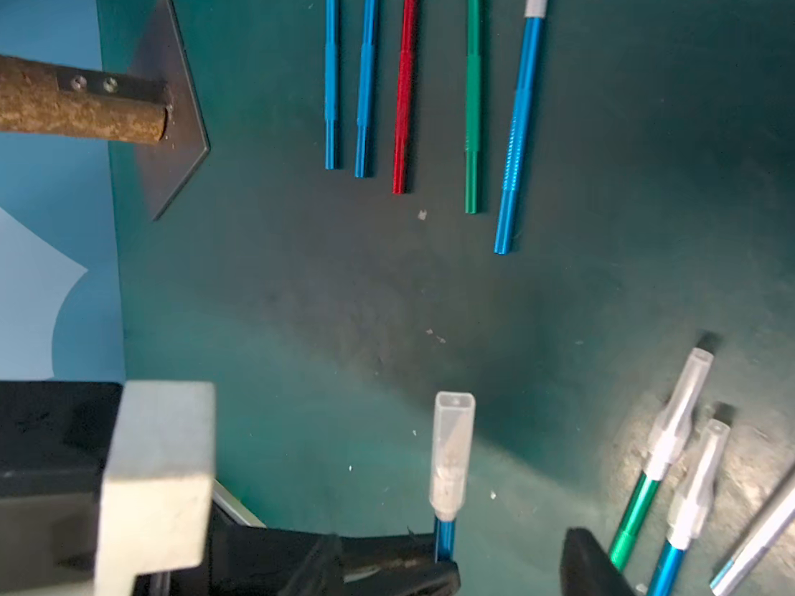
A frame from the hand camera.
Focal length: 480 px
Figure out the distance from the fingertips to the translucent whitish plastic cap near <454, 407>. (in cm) approximately 5 centimeters
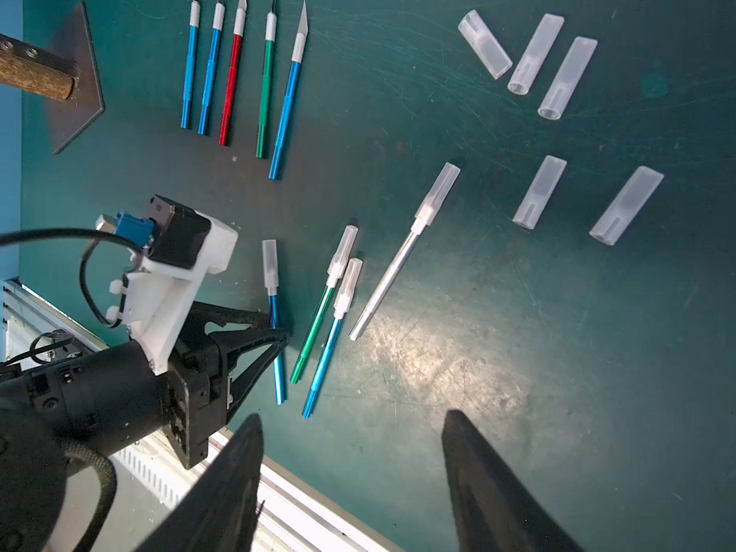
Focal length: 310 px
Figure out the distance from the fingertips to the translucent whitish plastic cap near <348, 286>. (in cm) approximately 15 centimeters
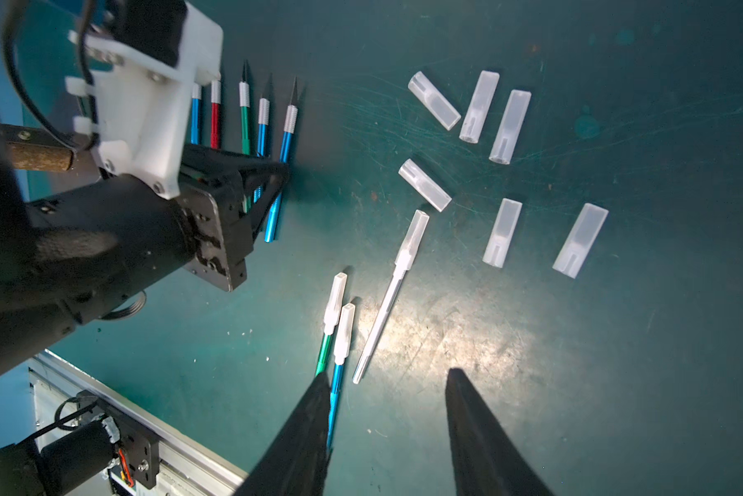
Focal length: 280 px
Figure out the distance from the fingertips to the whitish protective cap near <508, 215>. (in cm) approximately 13 centimeters
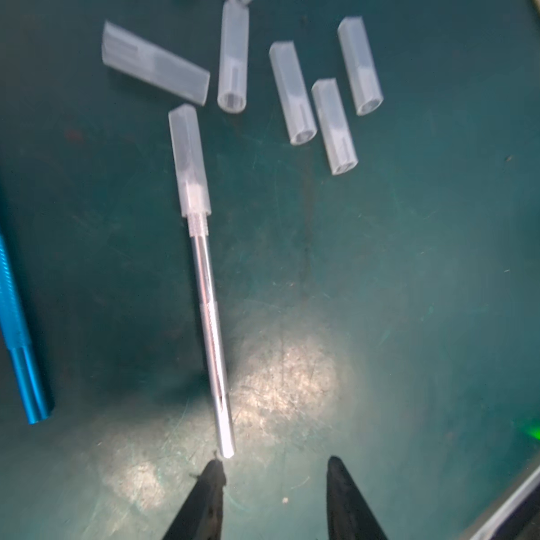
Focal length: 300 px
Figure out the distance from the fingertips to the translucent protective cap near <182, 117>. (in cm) approximately 13 centimeters
